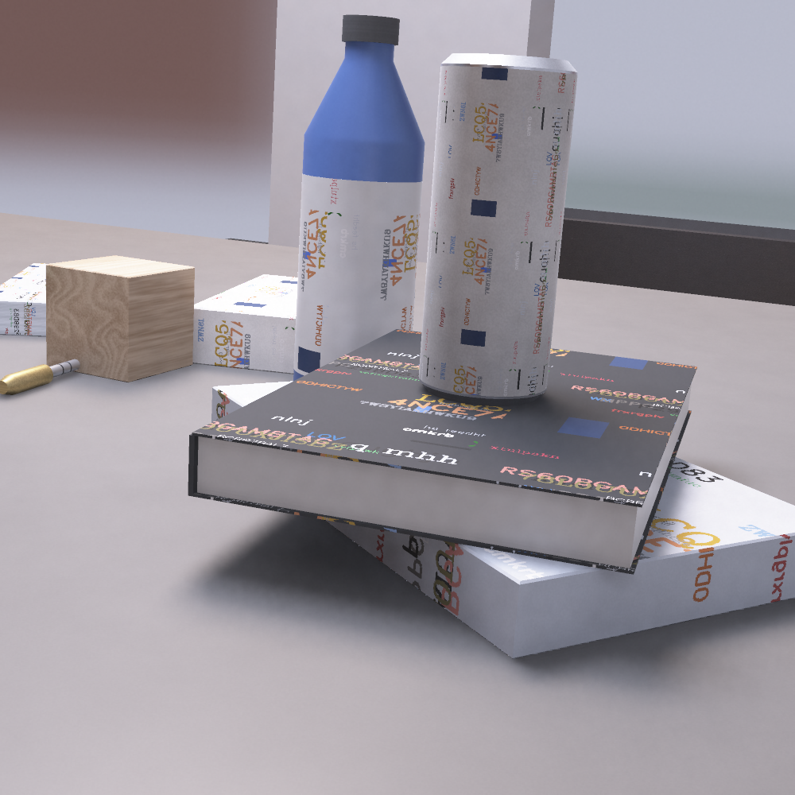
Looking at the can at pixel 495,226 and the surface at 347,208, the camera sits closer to the can at pixel 495,226.
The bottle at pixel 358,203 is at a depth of 0.612 meters.
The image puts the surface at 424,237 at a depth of 1.896 meters.
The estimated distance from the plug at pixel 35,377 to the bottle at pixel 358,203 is 0.198 meters.
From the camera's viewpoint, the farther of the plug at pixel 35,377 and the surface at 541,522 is the plug at pixel 35,377.
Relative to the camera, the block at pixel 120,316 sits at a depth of 0.660 meters.
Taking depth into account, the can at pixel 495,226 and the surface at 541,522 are 0.127 meters apart.
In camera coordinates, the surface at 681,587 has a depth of 0.392 meters.
